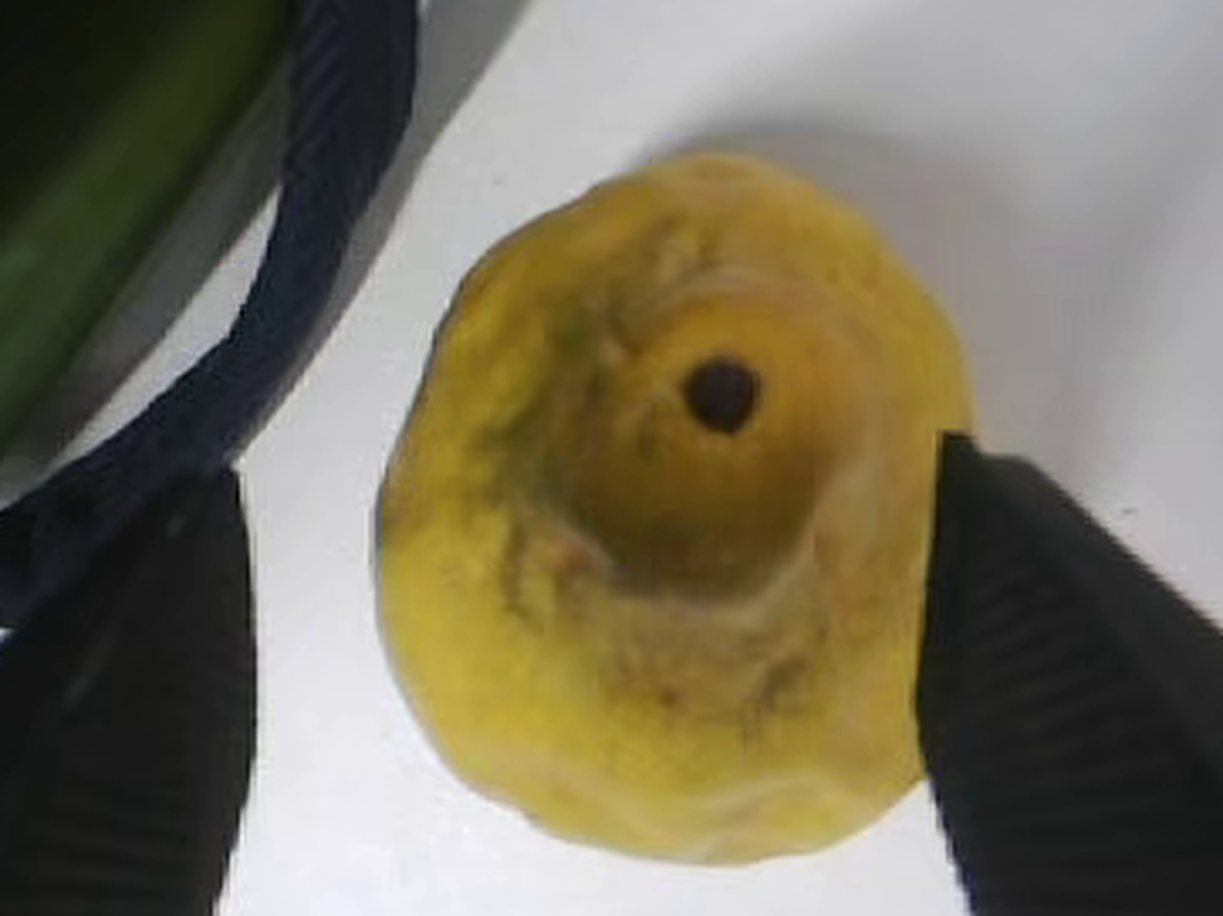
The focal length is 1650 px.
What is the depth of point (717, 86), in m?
0.221
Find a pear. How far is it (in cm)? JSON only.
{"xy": [670, 501], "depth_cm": 15.2}
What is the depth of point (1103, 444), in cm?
20.9
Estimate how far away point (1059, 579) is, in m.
0.098
